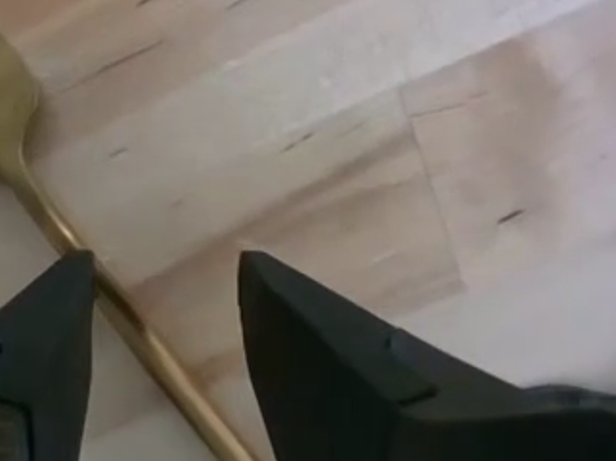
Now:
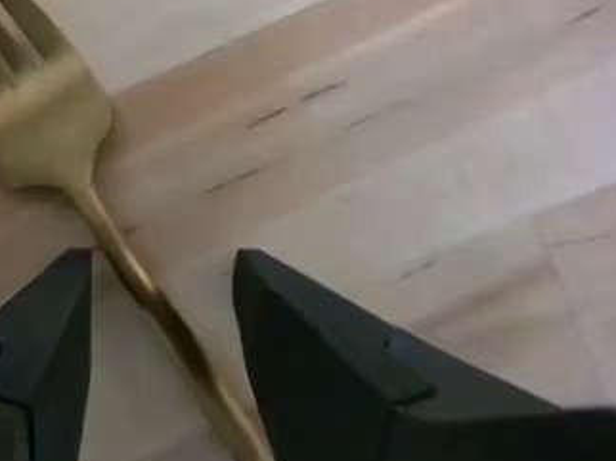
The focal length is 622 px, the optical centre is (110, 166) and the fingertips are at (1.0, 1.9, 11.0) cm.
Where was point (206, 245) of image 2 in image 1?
[96, 126]
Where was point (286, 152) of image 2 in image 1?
[175, 29]
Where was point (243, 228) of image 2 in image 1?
[135, 107]
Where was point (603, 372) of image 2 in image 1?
[451, 230]
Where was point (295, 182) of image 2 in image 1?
[186, 60]
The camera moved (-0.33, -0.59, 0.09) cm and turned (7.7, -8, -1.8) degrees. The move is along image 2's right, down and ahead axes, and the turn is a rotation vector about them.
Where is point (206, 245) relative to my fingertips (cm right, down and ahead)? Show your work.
In image 1: (96, 126)
Lens distortion: small
With the camera's turn undone = (96, 126) rotated by (-7.7, 8, 1.8) degrees = (183, 211)
Shift in y = 211 - 245 = -34 px
Pixels from centre = 211 - 166 = 45 px
Depth = (focal length * move down - pixels from centre * move ahead) / shift = (622 * (-0.59) - 45 * 0.09) / (-34) = (-366.98 - 4.05) / (-34) = -371.03 / (-34) = 10.9 cm
Right of the camera = (x - centre x) * depth / focal length = (206 - 110) * 10.9 / 622 = 1.7 cm
Down from the camera = (y - centre y) * depth / focal length = (245 - 166) * 10.9 / 622 = 1.4 cm
From the fingertips = (right, down, depth) - fingertips = (1.7, 1.4, 10.9) - (1.0, 1.9, 11.0) = (0.7, -0.5, -0.1) cm
Between the fingers? yes
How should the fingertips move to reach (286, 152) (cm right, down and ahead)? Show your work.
In image 1: (175, 29)
Lens distortion: small
With the camera's turn undone = (175, 29) rotated by (-7.7, 8, 1.8) degrees = (266, 116)
Shift in y = 116 - 152 = -36 px
Pixels from centre = 116 - 166 = -50 px
Depth = (focal length * move down - pixels from centre * move ahead) / shift = (622 * (-0.59) - (-50) * 0.09) / (-36) = (-366.98 - (-4.5)) / (-36) = -362.48 / (-36) = 10.1 cm
Right of the camera = (x - centre x) * depth / focal length = (286 - 110) * 10.1 / 622 = 2.9 cm
Down from the camera = (y - centre y) * depth / focal length = (152 - 166) * 10.1 / 622 = -0.2 cm
From the fingertips = (right, down, depth) - fingertips = (2.9, -0.2, 10.1) - (1.0, 1.9, 11.0) = (1.9, -2.1, -0.9) cm
Between the fingers? no
